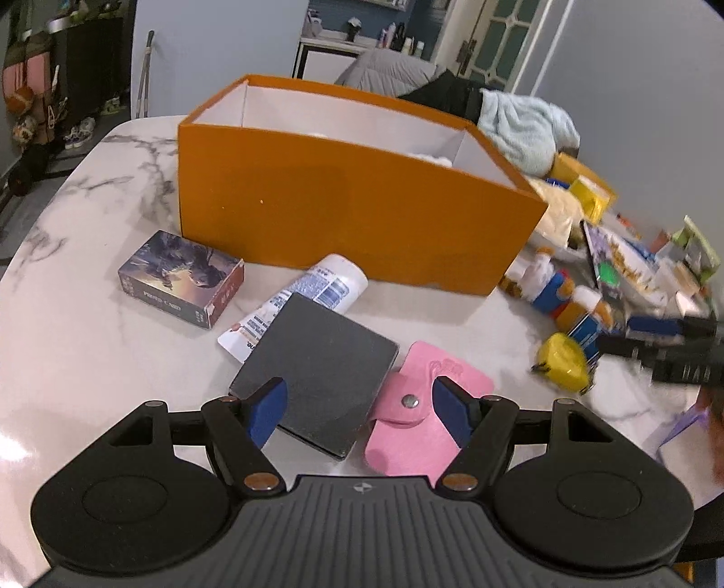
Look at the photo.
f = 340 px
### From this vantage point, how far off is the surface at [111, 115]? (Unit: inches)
around 82.3 in

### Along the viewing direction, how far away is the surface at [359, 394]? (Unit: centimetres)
around 17.5 cm

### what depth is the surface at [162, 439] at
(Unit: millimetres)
around 69 mm

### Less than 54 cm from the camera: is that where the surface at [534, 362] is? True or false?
true

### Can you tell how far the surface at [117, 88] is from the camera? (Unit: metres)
around 2.168 m

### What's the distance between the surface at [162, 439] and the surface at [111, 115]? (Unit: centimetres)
around 348.4 cm

